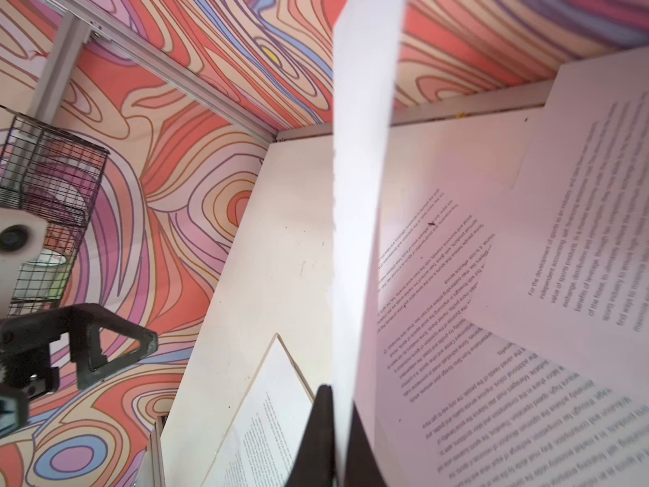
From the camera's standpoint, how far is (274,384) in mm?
382

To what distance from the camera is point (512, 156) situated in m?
0.23

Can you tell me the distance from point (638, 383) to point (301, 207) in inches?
15.99

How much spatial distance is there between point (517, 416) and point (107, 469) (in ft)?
2.95

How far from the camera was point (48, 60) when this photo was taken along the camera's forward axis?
1.519ft

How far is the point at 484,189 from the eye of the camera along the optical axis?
24.1 centimetres

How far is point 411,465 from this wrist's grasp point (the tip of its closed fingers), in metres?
0.19

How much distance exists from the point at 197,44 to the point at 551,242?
57.2 cm

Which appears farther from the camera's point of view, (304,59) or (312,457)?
(304,59)

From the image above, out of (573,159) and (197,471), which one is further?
(197,471)

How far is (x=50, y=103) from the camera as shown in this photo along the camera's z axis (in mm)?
473

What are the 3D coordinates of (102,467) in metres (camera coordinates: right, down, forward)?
(-0.522, 0.494, 0.657)

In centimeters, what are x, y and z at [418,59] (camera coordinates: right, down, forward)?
(10.2, -18.5, 29.0)

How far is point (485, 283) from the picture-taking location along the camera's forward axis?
0.716 ft

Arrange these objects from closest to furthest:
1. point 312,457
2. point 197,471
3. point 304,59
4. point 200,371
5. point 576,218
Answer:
point 312,457 < point 576,218 < point 304,59 < point 197,471 < point 200,371

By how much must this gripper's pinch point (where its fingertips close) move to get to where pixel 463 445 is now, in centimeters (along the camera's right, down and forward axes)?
(10.1, 8.8, 10.3)

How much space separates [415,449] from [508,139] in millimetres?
261

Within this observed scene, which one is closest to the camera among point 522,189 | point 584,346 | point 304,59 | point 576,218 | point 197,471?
point 584,346

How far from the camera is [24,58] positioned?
46.5 centimetres

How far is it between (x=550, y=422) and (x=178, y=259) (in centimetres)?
69.6

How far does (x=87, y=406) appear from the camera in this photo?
0.62 metres

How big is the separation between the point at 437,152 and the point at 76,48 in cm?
62.0

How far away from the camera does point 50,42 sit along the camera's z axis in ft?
1.57

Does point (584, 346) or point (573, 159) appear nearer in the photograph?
point (584, 346)

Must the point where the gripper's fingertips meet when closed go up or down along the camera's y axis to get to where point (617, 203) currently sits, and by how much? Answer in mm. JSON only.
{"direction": "up", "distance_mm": 74}

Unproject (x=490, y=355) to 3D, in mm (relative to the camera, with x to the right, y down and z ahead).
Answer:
(125, 78, 201)

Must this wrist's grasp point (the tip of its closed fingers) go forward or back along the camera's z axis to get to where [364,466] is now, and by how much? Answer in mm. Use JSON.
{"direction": "back", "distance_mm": 34}
